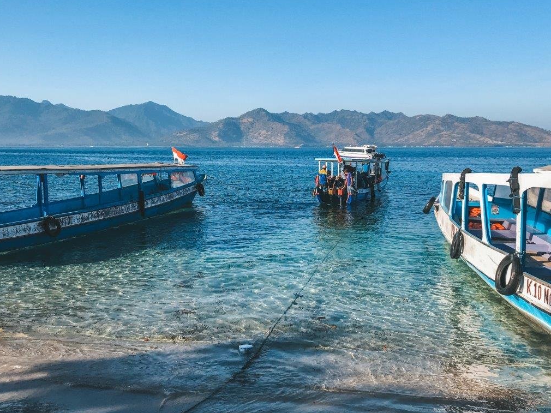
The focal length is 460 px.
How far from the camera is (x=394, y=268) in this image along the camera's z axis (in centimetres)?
1571

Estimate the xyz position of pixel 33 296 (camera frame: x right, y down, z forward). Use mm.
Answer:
(-6639, 2470, 12884)

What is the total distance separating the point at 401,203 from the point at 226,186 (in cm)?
2083

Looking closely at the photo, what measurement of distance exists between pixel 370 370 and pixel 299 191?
35.3 meters

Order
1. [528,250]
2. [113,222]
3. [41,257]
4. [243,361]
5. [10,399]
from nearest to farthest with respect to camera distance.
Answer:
[10,399] → [243,361] → [528,250] → [41,257] → [113,222]

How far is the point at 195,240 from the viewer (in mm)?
20594

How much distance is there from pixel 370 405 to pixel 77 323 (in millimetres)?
7086

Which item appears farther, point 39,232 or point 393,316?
point 39,232

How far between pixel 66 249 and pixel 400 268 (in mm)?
13051

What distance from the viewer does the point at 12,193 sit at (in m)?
40.2

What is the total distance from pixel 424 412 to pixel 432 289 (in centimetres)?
702

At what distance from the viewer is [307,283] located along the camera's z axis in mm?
13961

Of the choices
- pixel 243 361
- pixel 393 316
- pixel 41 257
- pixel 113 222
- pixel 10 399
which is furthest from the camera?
pixel 113 222

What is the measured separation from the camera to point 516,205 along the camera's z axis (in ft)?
33.5

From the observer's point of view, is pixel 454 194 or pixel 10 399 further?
pixel 454 194

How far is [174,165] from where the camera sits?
103ft

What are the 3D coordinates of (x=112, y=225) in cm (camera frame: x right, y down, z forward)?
(-812, 95, 2320)

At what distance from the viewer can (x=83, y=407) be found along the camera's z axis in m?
6.88

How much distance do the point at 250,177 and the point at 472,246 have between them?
51.8 meters

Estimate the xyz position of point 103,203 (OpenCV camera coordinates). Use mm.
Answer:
(-9368, -183, 25307)

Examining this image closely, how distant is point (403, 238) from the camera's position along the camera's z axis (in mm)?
20910

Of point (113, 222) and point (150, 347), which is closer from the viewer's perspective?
point (150, 347)

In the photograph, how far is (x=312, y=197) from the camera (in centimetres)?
3744
